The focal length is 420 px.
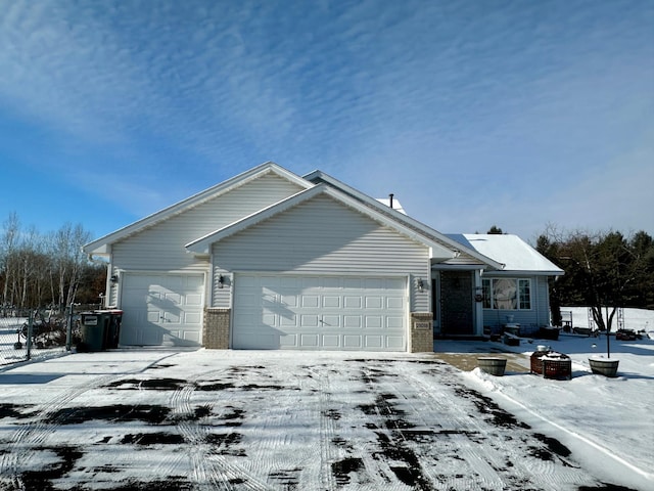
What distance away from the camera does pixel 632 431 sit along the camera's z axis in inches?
220

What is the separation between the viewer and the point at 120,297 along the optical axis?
13.0 meters

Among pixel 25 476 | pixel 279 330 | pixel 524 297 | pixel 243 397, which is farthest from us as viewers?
pixel 524 297

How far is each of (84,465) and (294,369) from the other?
5342 millimetres

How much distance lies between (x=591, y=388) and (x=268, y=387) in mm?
6136

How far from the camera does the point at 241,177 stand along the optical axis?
14.3 meters

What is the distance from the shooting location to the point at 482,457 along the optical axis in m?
4.61

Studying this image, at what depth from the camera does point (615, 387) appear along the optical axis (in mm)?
8078

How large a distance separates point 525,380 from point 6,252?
144 feet

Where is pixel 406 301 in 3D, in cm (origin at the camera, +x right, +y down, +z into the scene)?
(236, 166, 1238)

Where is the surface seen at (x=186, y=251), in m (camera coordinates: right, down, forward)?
(-4.40, 0.18, 13.01)

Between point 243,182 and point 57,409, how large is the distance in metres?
9.60

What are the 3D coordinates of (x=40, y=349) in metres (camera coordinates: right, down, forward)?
(-8.22, 2.97, 11.91)

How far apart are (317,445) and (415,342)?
776cm

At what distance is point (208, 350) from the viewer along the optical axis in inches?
465

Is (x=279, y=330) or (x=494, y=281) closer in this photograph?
(x=279, y=330)

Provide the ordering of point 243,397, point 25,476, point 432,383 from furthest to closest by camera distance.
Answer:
point 432,383 > point 243,397 > point 25,476

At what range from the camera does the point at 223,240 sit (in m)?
12.2

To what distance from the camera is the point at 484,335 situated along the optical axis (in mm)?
17172

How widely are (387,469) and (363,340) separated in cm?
798

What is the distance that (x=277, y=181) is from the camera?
14688 millimetres

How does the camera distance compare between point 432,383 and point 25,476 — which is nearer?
point 25,476
